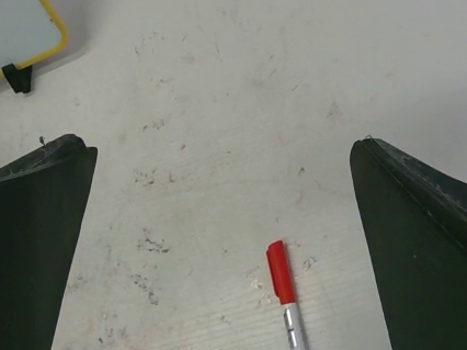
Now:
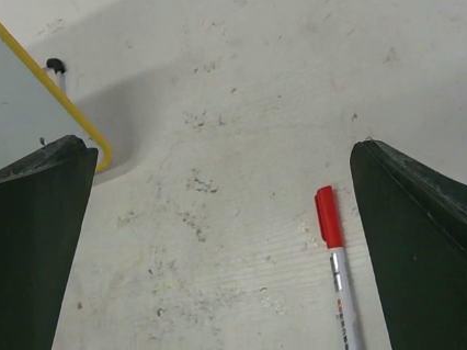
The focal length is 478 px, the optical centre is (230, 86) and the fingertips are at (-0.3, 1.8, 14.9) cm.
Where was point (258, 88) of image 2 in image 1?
[207, 144]
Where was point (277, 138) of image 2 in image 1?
[228, 194]
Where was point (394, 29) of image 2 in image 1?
[335, 84]
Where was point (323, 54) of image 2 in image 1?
[270, 109]
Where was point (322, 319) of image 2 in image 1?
out of view
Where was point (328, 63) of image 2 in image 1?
[274, 118]
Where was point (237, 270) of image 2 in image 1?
[191, 333]
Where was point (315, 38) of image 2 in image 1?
[261, 94]
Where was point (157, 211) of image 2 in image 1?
[107, 274]
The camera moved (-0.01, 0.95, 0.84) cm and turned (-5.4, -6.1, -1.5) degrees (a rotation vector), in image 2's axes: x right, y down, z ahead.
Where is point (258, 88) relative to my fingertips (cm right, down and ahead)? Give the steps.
Same point in image 1: (207, 144)
Lens distortion: small
With the camera's turn undone = (207, 144) rotated by (5.4, 6.1, 1.5) degrees = (257, 99)
Disparity in y = 99 - 88 = 11 px
Pixels from centre = 99 - 86 = 13 px
Depth = (focal length · move down - pixels from centre · move ahead) / disparity = (478 · 0.95 - 13 · 0.84) / 11 = (454.1 - 10.92) / 11 = 443.18 / 11 = 40.3 cm
Right of the camera = (x - centre x) · depth / focal length = (258 - 230) · 40.3 / 478 = 2.4 cm
Down from the camera = (y - centre y) · depth / focal length = (88 - 86) · 40.3 / 478 = 0.2 cm
From the fingertips = (right, down, depth) - fingertips = (2.4, 0.2, 40.3) - (-0.3, 1.8, 14.9) = (2.7, -1.6, 25.4) cm
If I closed now, would that point be between the fingertips? no
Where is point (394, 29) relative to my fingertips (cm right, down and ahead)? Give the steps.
Same point in image 1: (335, 84)
Lens distortion: small
With the camera's turn undone = (335, 84) rotated by (5.4, 6.1, 1.5) degrees = (391, 42)
Disparity in y = 42 - 29 = 13 px
Pixels from centre = 42 - 86 = -44 px
Depth = (focal length · move down - pixels from centre · move ahead) / disparity = (478 · 0.95 - (-44) · 0.84) / 13 = (454.1 - (-36.96)) / 13 = 491.06 / 13 = 37.8 cm
Right of the camera = (x - centre x) · depth / focal length = (394 - 230) · 37.8 / 478 = 13.0 cm
Down from the camera = (y - centre y) · depth / focal length = (29 - 86) · 37.8 / 478 = -4.5 cm
From the fingertips = (right, down, depth) - fingertips = (13.0, -4.5, 37.8) - (-0.3, 1.8, 14.9) = (13.3, -6.3, 22.9) cm
If I closed now, would that point be between the fingertips? no
